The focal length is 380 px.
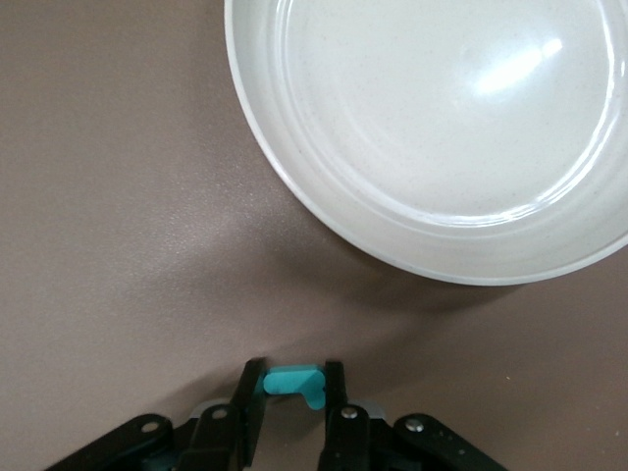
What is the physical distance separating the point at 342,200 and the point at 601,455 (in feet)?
0.552

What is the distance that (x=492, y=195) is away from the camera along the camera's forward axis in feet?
0.560

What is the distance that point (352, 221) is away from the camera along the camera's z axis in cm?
15.3

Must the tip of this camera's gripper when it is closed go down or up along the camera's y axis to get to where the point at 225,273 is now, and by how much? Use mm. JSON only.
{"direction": "up", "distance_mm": 48}

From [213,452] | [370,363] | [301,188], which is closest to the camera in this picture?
[213,452]

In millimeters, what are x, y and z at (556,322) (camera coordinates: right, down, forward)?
(112, 39, 176)

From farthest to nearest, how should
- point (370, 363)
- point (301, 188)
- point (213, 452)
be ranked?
point (370, 363)
point (301, 188)
point (213, 452)

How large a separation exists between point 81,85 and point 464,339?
0.200 meters

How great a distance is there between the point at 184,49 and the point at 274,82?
4.5 cm

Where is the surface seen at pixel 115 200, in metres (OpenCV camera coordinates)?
(-0.085, -0.016, 0.159)

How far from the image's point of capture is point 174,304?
0.161 m

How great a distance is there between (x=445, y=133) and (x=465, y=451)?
0.411 ft

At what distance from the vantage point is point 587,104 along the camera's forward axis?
17.2cm

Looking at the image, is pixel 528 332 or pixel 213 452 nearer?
pixel 213 452

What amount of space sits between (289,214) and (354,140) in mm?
42

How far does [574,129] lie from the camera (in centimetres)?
17.2

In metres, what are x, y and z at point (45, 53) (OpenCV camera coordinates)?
(-0.113, -0.078, 0.158)

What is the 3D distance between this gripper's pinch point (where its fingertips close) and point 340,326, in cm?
3.2

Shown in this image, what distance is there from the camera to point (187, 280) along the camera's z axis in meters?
0.162

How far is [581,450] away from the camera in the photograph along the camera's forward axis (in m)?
0.174

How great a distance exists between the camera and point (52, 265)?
15.6 cm

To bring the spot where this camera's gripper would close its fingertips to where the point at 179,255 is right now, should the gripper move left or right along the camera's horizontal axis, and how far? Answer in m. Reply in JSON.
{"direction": "left", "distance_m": 0.048}

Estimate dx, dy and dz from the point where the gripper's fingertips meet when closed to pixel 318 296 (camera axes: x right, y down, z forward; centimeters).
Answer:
(1.1, -3.7, 0.3)

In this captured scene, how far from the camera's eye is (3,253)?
155 mm

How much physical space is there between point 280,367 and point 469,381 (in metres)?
0.086

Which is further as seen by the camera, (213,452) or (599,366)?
(599,366)

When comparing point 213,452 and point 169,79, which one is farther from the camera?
point 169,79
